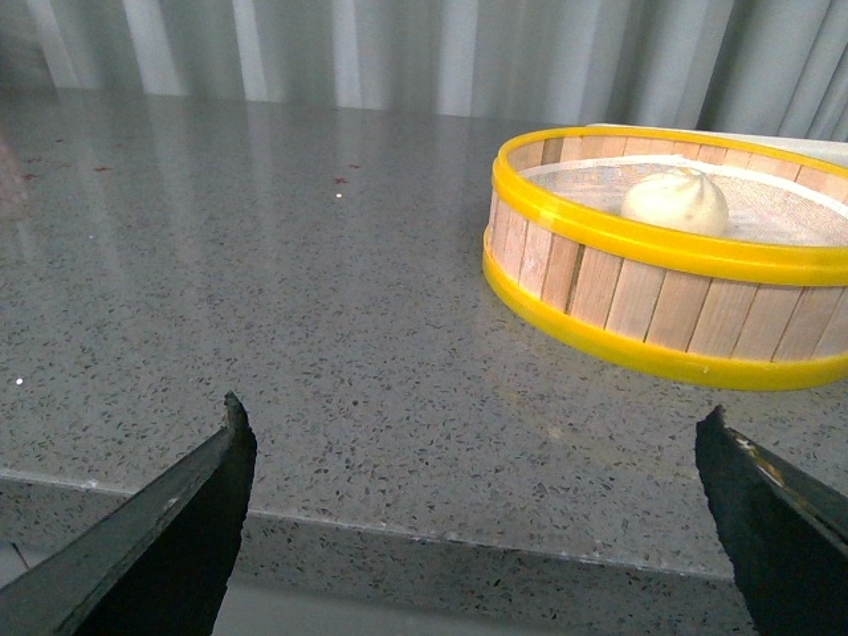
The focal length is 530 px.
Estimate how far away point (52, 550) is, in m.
0.19
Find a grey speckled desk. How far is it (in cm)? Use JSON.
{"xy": [266, 265], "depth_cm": 31.6}
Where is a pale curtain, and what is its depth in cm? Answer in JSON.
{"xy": [399, 54], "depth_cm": 73.6}
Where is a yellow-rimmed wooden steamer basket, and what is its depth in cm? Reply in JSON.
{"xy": [636, 293], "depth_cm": 22.7}
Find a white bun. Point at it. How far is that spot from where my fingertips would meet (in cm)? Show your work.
Where the fingertips would meet: pixel (469, 437), depth ≈ 10.2 cm
White bun: pixel (676, 202), depth ≈ 28.4 cm
Ahead = object depth − fingertip depth = 28.4 − 10.2 = 18.2 cm
Right of the fingertips ≈ 12.8 cm
Down from the fingertips ≈ -8.8 cm
Distance = √(ahead² + right² + down²) = √(18.2² + 12.8² + (-8.8)²) = 23.9 cm
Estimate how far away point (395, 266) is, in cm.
32.2
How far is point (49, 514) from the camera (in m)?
0.18
